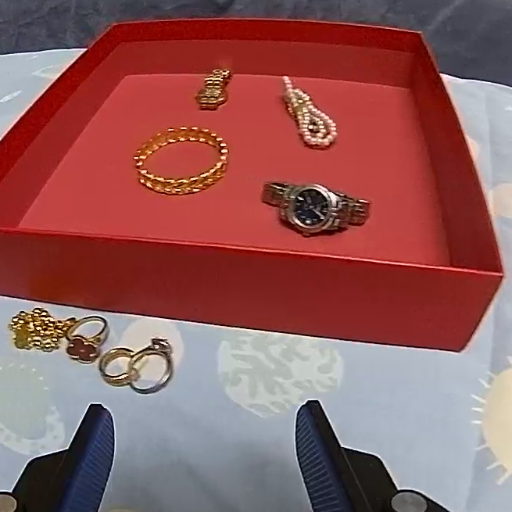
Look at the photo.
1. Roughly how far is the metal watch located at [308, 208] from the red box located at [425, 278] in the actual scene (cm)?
8.6
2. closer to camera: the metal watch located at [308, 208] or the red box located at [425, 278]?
red box
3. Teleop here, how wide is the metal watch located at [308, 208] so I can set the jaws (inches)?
1.0
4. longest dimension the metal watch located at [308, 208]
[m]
0.046
